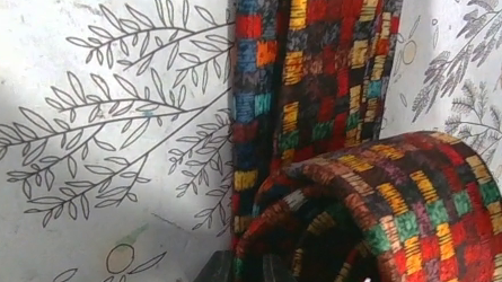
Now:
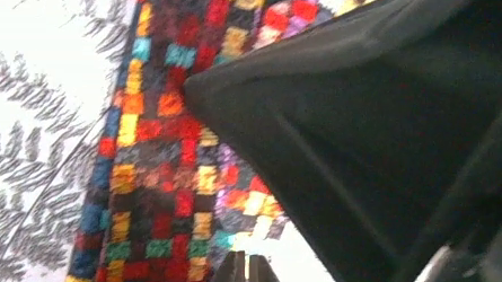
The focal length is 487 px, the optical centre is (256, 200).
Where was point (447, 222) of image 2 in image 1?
moved
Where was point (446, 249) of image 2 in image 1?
moved
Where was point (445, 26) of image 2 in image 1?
moved
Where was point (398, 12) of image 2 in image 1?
moved
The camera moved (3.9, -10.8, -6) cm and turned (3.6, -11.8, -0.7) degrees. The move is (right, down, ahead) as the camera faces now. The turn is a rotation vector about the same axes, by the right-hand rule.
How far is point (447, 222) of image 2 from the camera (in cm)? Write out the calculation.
Match in image 1: it moved, so can't triangulate
Estimated depth ≈ 7.7 cm
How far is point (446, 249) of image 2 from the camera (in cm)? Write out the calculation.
Match in image 1: it moved, so can't triangulate
Estimated depth ≈ 7.9 cm
